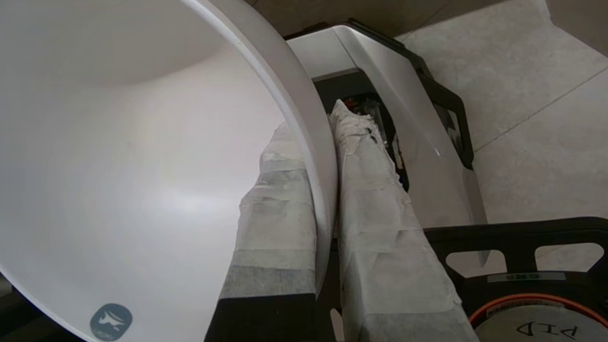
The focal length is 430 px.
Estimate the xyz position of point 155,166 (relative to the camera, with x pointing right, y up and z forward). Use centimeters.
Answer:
(-5.4, 0.2, 15.5)

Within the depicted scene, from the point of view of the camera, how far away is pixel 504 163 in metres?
1.10

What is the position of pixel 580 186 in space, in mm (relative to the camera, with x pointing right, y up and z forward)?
(669, -37, 1069)

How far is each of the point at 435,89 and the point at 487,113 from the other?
0.894ft

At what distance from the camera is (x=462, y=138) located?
89.6 cm

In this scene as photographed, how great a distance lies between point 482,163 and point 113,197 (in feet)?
3.60

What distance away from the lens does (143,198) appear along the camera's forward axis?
6.08 inches

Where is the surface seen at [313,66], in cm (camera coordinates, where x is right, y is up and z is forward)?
(1.9, 21.7, 89.4)

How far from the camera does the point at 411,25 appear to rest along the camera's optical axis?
1.02 metres

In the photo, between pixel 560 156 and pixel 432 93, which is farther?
pixel 560 156

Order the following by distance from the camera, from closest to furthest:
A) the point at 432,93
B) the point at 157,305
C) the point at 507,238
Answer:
the point at 157,305, the point at 507,238, the point at 432,93

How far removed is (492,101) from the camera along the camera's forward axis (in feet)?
3.43

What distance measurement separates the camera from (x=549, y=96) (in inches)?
39.51

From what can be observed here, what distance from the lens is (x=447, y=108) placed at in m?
0.87

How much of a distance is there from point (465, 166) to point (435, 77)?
0.845ft

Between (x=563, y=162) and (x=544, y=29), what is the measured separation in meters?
0.32

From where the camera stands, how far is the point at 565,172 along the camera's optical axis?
106.4cm

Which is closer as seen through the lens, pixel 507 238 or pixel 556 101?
pixel 507 238

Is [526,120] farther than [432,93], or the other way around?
[526,120]

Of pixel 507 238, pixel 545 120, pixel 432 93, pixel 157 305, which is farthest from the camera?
pixel 545 120

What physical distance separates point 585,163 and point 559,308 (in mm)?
965

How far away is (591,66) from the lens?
3.121 feet

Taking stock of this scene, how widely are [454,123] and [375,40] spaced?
0.24 m
